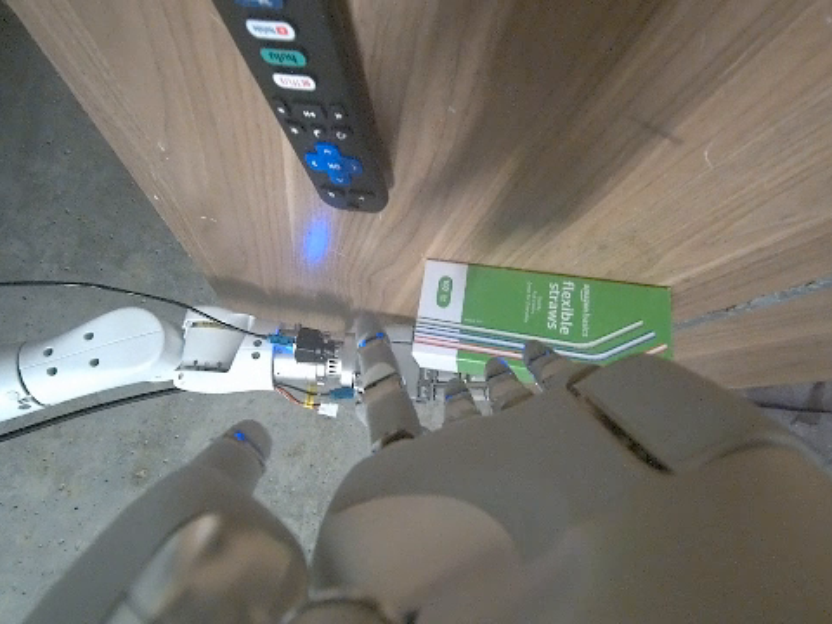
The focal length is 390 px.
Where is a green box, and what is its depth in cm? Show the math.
Location: (487, 305)
Edges: (418, 313), (669, 342)
Size in the image = √((669 − 418)² + (342 − 313)²) = 253 px
Actual size ≈ 19.1 cm
Distance from the camera = focal length × actual size / size in the image = 390 × 19.1 / 253 = 29.4 cm
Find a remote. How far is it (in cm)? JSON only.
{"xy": [292, 33], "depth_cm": 13.4}
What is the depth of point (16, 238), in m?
0.751
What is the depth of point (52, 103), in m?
0.810
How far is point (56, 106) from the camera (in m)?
0.811
